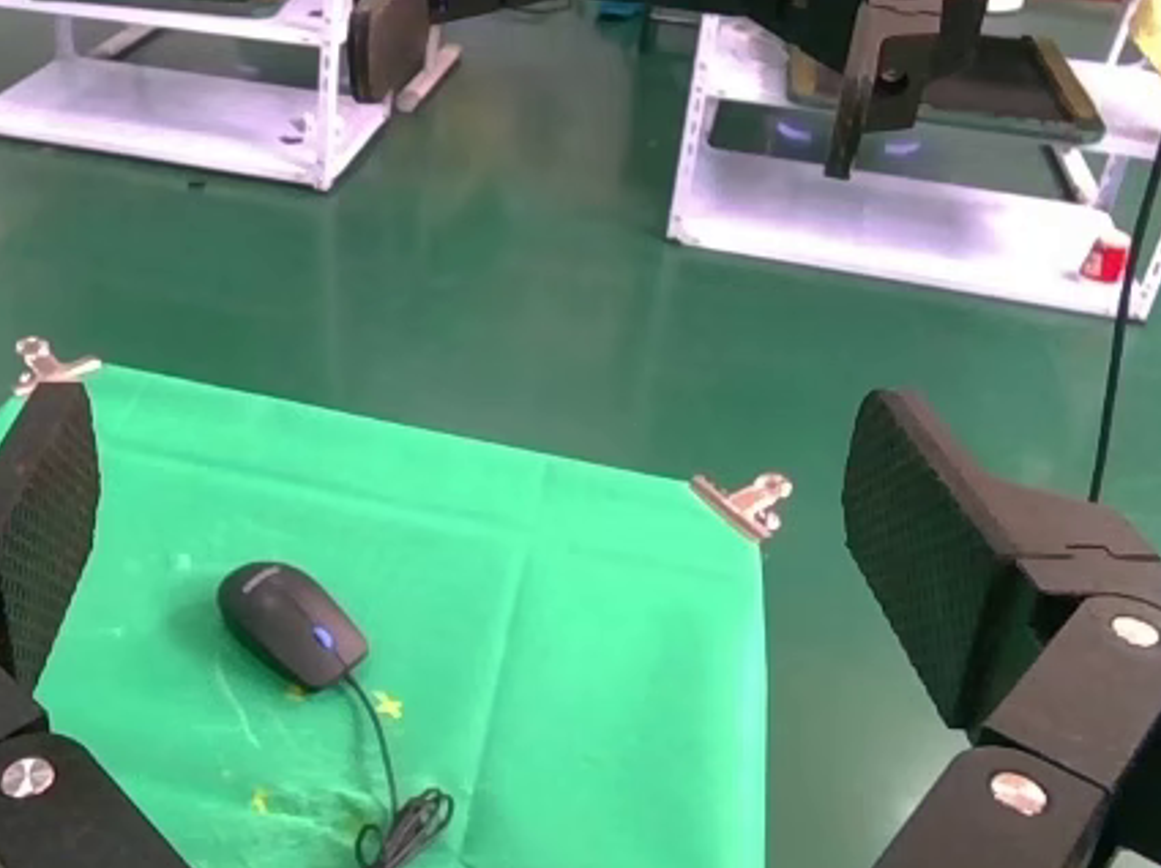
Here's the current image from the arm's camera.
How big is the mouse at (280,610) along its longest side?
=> 3.5 inches
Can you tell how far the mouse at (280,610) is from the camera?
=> 26.8 inches
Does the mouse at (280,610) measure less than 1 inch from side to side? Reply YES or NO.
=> NO
